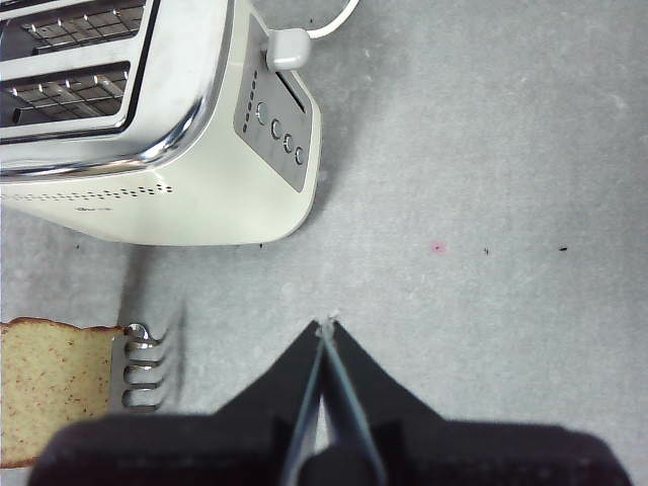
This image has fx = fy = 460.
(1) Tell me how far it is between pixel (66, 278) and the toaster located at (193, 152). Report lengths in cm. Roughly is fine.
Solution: around 31 centimetres
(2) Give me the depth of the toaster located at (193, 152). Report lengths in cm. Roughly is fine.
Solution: around 25 centimetres
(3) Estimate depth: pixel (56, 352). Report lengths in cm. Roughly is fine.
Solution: around 33 centimetres
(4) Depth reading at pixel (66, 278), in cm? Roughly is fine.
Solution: around 48 centimetres
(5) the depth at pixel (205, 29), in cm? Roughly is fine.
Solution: around 26 centimetres
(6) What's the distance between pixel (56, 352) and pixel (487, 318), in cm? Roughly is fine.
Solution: around 32 centimetres
